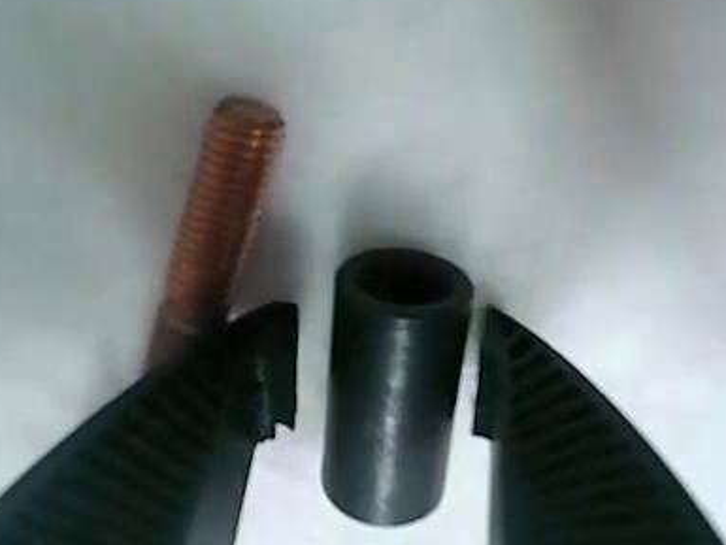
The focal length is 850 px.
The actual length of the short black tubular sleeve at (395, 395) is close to 4.3 centimetres.
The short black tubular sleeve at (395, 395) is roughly 1.9 centimetres across.
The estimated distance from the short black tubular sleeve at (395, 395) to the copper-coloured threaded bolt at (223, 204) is 3.6 centimetres.
